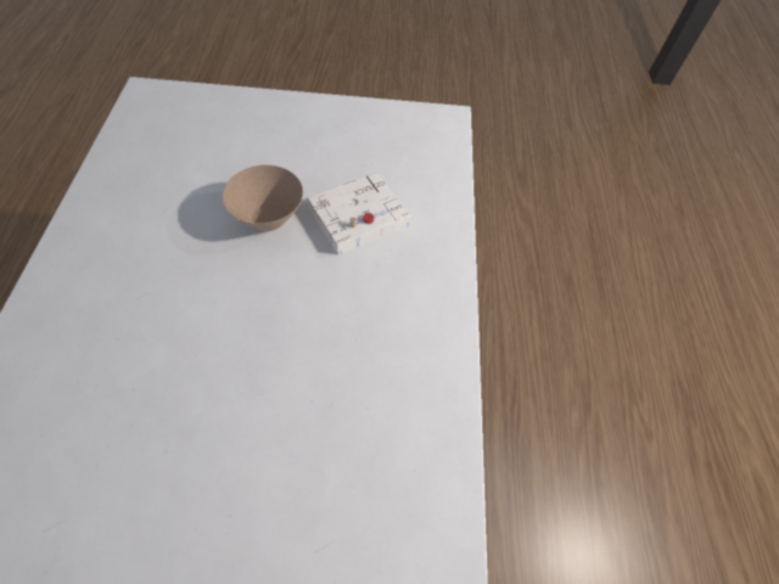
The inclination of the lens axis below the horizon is 58 degrees.
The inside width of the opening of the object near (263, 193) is 4.3 in.
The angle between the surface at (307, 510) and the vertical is 90 degrees.
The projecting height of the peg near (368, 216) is 0.3 in.
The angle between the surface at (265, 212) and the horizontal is 1 degree.
